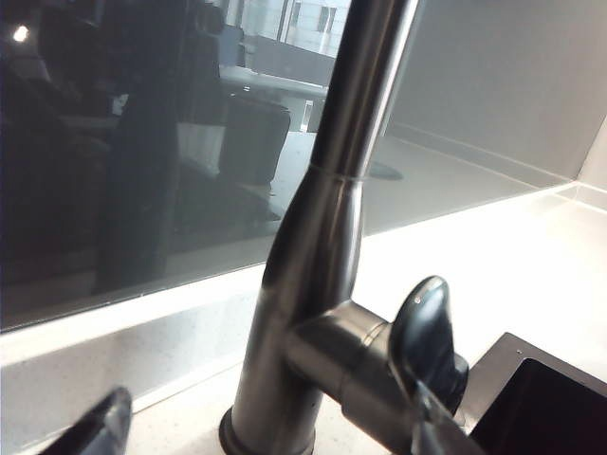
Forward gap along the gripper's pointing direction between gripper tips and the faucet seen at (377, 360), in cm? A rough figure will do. Still 5 centimeters.
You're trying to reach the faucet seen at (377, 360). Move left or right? Right, that's it.
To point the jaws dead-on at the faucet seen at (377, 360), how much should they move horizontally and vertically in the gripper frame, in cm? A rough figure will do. Move the gripper 3 centimeters right and 4 centimeters down.
